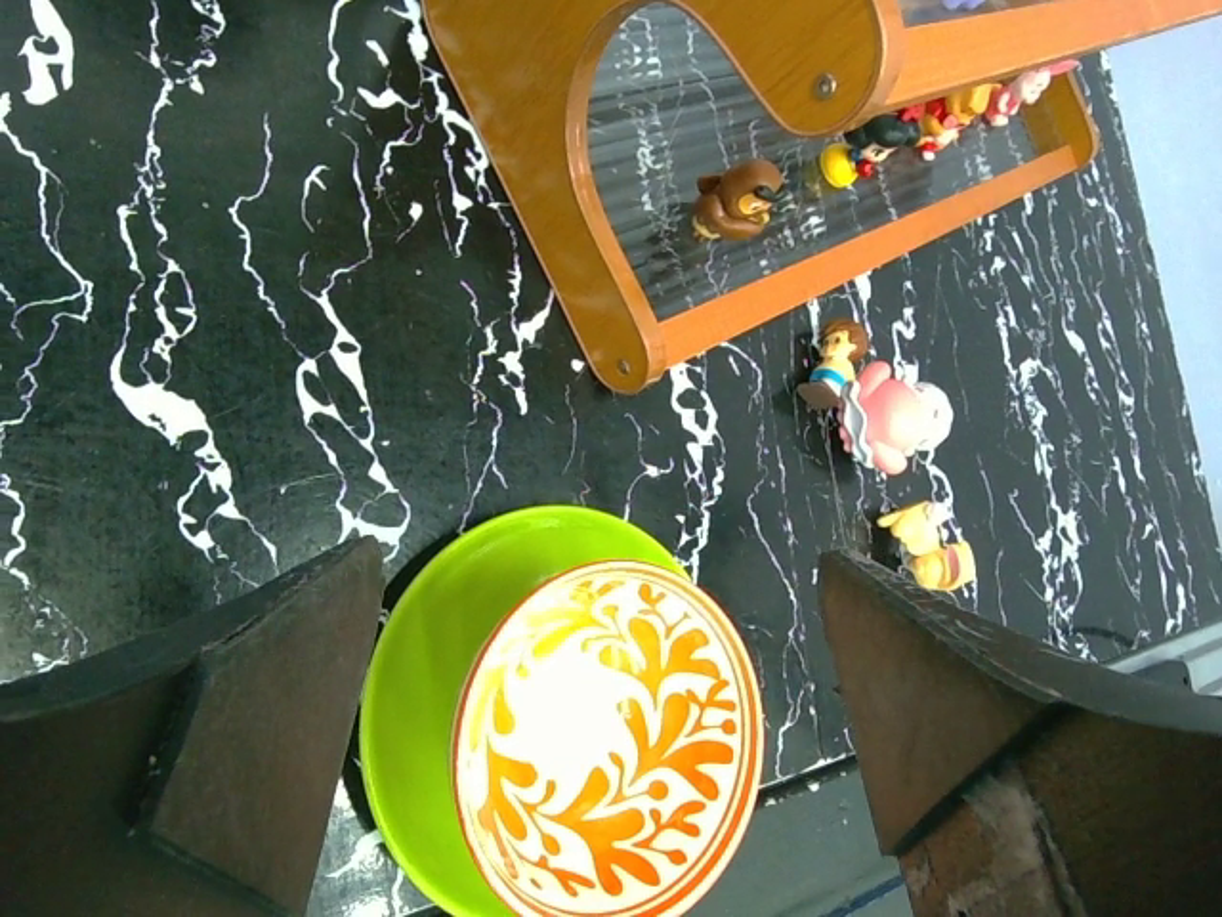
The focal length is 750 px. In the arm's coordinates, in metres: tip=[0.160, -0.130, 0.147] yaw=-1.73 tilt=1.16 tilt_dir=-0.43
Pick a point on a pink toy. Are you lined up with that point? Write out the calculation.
Pink toy: pixel (898, 415)
Going straight down, the gripper lands at: (416, 587)
Gap right in the image ≈ 0.240 m
Gap up in the image ≈ 0.095 m
Image right, in the arm's axes = (cos(yaw), sin(yaw)) = (cos(-1.73), sin(-1.73)) = (-0.159, -0.987)
Image up, in the arm's axes = (-sin(yaw), cos(yaw)) = (0.987, -0.159)
Move = gap right × image right + gap up × image up = 0.240 × (-0.159, -0.987) + 0.095 × (0.987, -0.159) = (0.056, -0.252) m
Goal = tip + move = (0.160, -0.130) + (0.056, -0.252) = (0.216, -0.382) m
Length of the move = √(0.056² + (-0.252)²) = 0.258 m
Lined up (within 0.02 m)? 0.258 ≥ 0.02, so no
